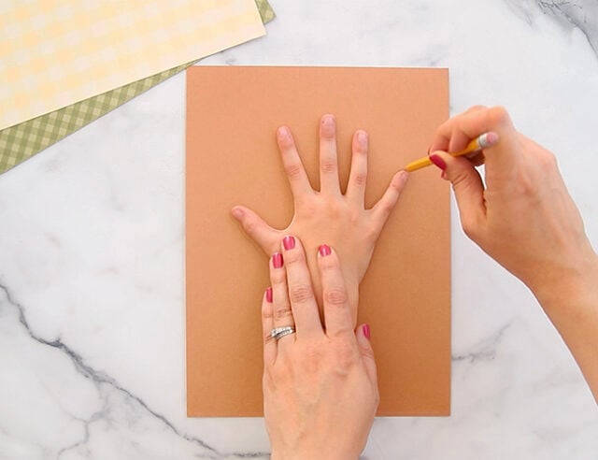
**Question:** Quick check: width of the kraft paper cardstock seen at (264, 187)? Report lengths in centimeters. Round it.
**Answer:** 22

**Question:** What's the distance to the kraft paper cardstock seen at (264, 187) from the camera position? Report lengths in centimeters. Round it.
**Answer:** 81

